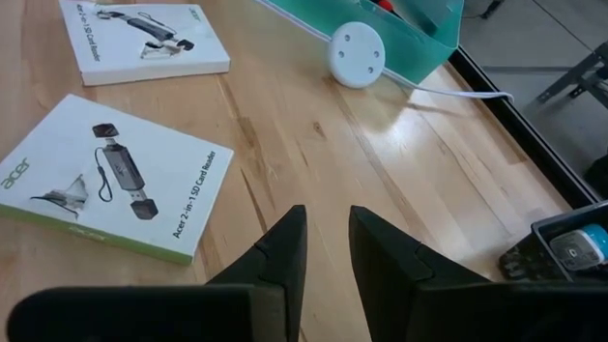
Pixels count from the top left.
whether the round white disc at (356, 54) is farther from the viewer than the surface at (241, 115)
Yep.
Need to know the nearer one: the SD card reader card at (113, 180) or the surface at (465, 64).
the SD card reader card at (113, 180)
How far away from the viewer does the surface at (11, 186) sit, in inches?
I'd say 7 inches.
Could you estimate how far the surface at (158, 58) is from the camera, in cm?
Estimated at 25 centimetres.
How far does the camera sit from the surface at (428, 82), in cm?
I'd say 41 centimetres.
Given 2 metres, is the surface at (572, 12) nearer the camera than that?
Nope.
